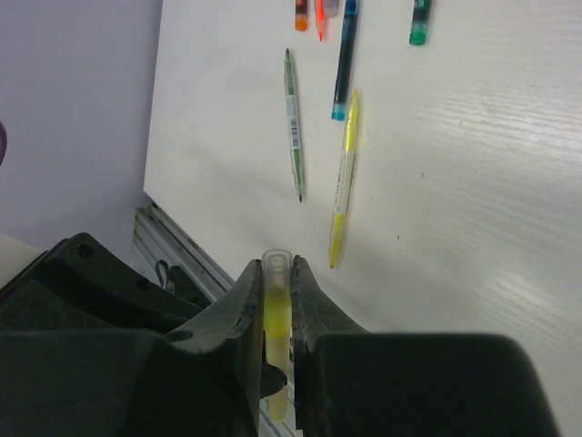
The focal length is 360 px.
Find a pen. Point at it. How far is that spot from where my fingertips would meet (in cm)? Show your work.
Where the fingertips would meet: pixel (280, 267), depth ≈ 14.9 cm
Pen: pixel (346, 164), depth ≈ 27.0 cm
Ahead = object depth - fingertip depth = 27.0 - 14.9 = 12.1 cm
Right of the fingertips ≈ 4.6 cm
Down from the fingertips ≈ -6.2 cm
Distance = sqrt(ahead^2 + right^2 + down^2) = sqrt(12.1^2 + 4.6^2 + (-6.2)^2) = 14.4 cm
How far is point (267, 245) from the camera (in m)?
0.36
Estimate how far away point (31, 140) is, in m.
0.52
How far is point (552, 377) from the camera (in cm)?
17.8
